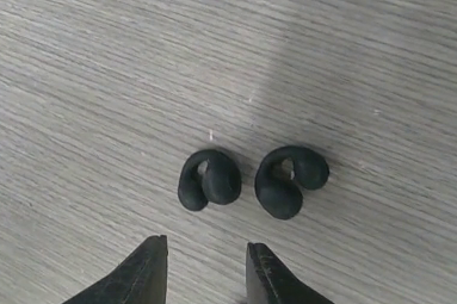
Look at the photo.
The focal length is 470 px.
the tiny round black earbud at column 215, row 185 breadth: 24 millimetres.
